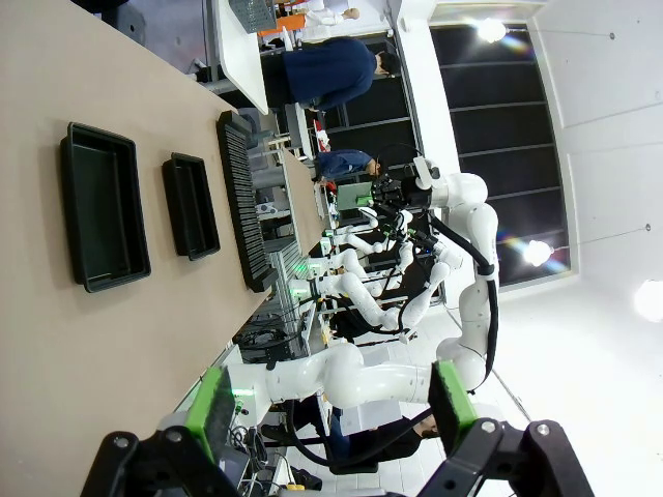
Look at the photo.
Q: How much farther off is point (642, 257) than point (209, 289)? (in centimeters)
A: 309.2 cm
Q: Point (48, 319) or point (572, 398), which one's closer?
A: point (48, 319)
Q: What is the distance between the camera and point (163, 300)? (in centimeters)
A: 53.7 cm
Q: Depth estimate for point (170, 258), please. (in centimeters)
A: 58.2 cm
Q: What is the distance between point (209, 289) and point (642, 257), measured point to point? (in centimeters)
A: 542.7 cm
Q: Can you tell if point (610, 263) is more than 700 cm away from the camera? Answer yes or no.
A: no
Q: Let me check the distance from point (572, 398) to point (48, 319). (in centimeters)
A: 408.3 cm
